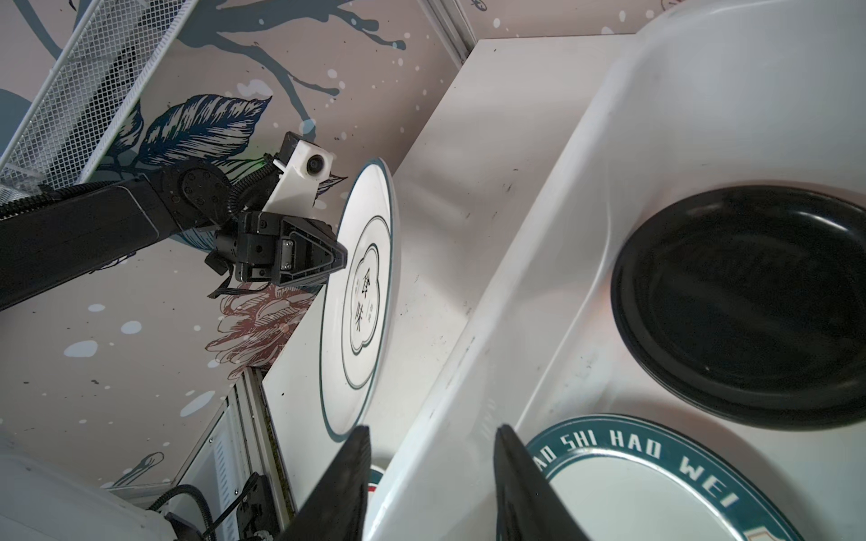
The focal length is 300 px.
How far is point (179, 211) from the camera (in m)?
0.30
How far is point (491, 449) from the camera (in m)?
0.23
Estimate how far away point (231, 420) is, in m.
0.58
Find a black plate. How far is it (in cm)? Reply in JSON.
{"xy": [740, 304], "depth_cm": 20.6}
